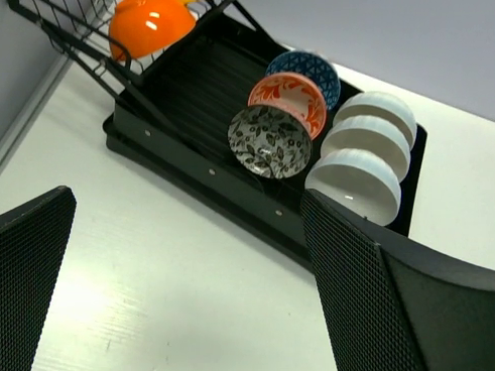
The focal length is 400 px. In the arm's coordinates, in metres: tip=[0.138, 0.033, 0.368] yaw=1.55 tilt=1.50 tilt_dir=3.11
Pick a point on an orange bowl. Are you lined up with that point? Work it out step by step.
Orange bowl: at (150, 19)
Going straight down, the gripper lands at: (114, 345)
Error right in the image ≈ -0.019 m (as if seen from straight overhead; perspective puts the point's pixel right of the landing spot)
Error up in the image ≈ 0.316 m
Image right, in the arm's axes = (cos(yaw), sin(yaw)) = (cos(1.55), sin(1.55)) = (0.021, 1.000)
Image up, in the arm's axes = (-sin(yaw), cos(yaw)) = (-1.000, 0.021)
Move = error right · image right + error up · image up = -0.019 · (0.021, 1.000) + 0.316 · (-1.000, 0.021) = (-0.316, -0.012) m
Target = tip + move = (0.138, 0.033) + (-0.316, -0.012) = (-0.178, 0.021) m
Distance to move = √((-0.316)² + (-0.012)²) = 0.316 m
Lined up (within 0.02 m)? 0.316 ≥ 0.02, so no
